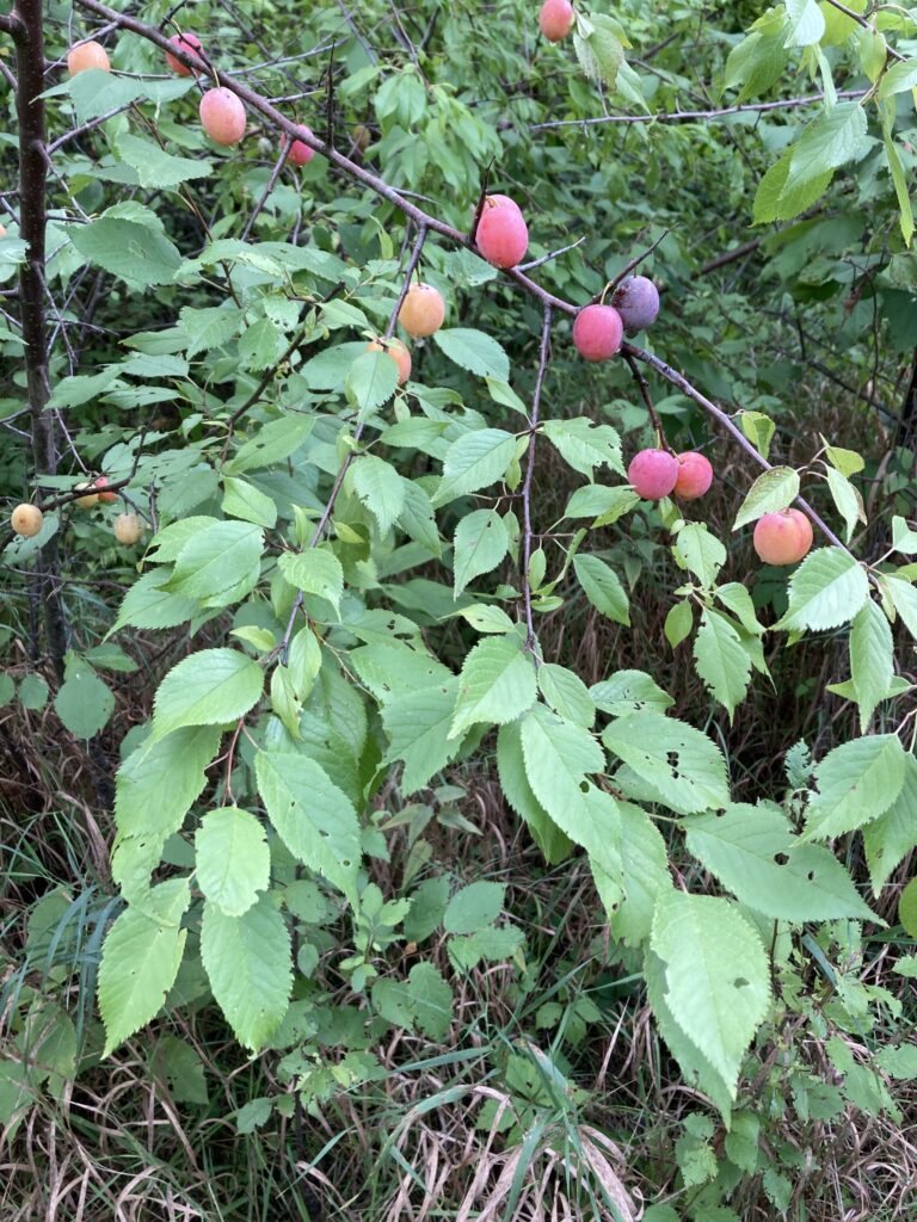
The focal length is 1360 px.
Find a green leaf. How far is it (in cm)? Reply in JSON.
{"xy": [712, 975], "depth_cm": 42.0}
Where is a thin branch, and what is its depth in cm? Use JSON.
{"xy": [527, 481], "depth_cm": 50.2}
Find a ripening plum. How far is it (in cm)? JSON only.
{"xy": [502, 233], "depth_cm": 56.5}
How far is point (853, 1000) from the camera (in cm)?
77.9
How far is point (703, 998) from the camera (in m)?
0.416
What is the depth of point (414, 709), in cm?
47.9
